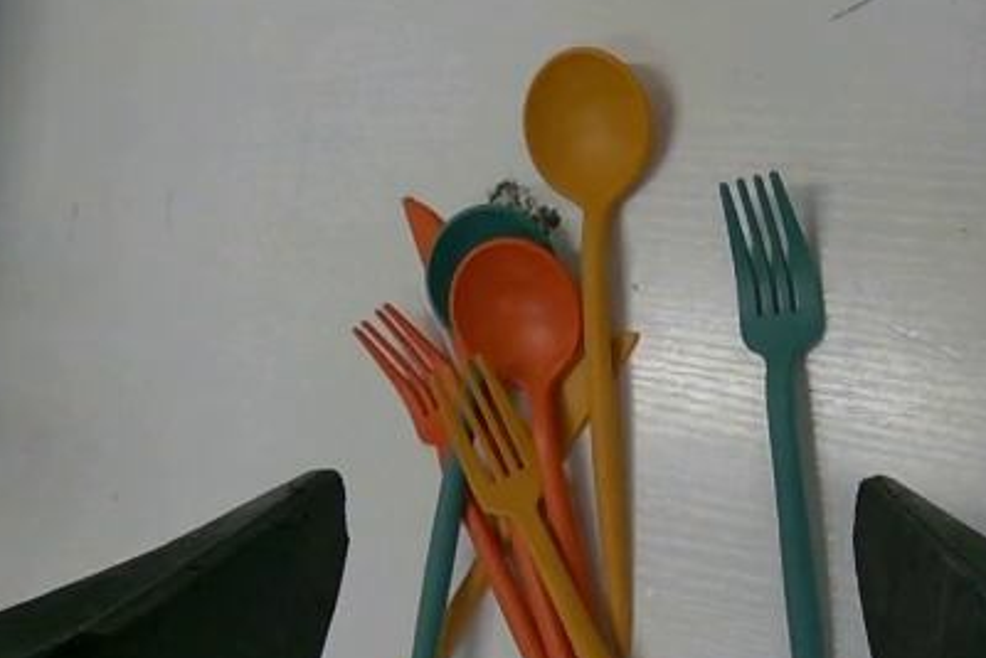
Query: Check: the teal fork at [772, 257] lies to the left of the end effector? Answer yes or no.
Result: No
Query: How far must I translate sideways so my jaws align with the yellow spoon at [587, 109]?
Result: Left by 0.009 meters
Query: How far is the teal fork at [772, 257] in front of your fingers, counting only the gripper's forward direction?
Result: Roughly 0.111 meters
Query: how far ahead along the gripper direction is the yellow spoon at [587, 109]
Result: Roughly 0.160 meters
